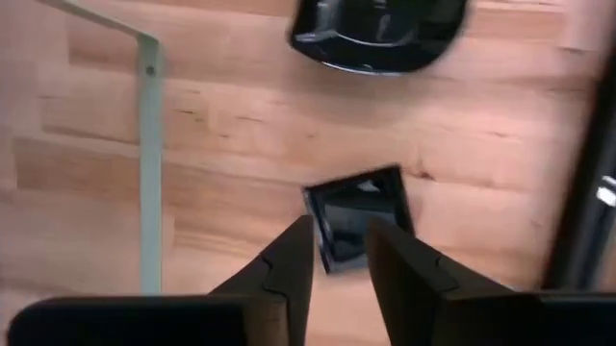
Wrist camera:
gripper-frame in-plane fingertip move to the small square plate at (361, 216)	Right 20 millimeters, down 43 millimeters.
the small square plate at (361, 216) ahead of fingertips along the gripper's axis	87 millimeters.
